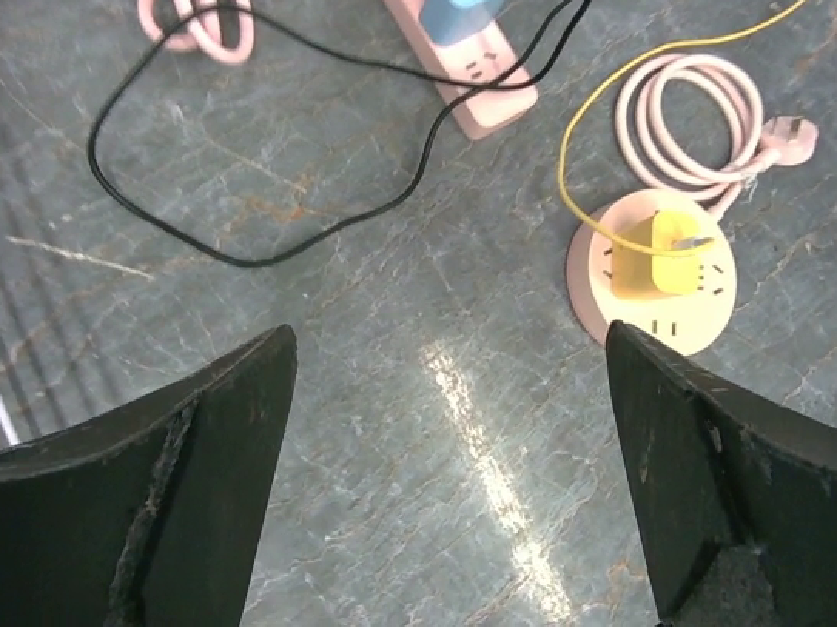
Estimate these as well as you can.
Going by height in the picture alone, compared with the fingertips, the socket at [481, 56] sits higher.
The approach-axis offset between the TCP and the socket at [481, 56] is 229 mm.
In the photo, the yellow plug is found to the right of the gripper.
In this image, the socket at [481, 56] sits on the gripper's right.
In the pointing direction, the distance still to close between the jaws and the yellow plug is 110 mm.
